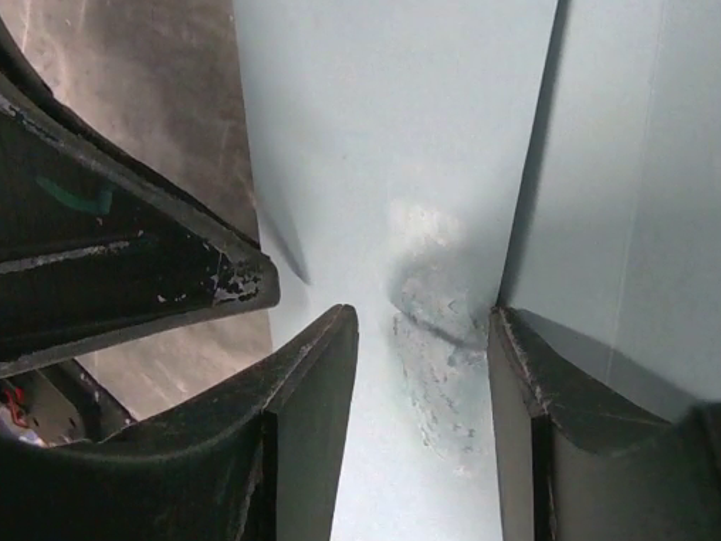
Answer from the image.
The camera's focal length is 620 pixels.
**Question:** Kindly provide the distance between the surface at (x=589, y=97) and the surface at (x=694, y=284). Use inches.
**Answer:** Around 1.7 inches.

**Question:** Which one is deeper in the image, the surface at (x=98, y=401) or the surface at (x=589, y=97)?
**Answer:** The surface at (x=98, y=401).

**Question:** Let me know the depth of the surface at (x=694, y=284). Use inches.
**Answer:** Around 4.5 inches.

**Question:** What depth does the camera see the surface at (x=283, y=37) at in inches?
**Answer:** Around 6.2 inches.

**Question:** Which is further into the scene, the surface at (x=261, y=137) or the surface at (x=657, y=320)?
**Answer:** The surface at (x=261, y=137).

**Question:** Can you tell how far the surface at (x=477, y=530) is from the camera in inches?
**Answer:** Around 7.2 inches.

